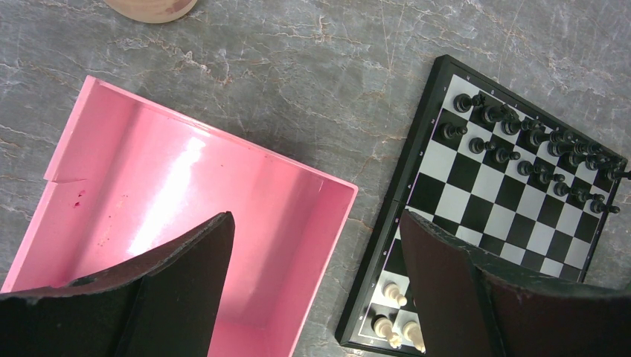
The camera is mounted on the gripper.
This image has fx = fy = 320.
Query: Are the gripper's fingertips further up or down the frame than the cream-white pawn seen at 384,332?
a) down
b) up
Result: b)
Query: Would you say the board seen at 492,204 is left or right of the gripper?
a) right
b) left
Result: a)
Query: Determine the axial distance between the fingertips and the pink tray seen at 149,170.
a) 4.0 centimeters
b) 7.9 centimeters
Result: b)
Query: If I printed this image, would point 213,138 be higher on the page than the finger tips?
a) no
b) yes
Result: b)
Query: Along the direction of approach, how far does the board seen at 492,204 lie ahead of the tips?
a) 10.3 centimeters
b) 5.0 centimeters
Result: a)
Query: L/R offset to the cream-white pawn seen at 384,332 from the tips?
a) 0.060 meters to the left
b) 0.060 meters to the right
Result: b)
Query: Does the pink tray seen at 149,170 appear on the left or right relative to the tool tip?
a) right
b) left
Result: b)
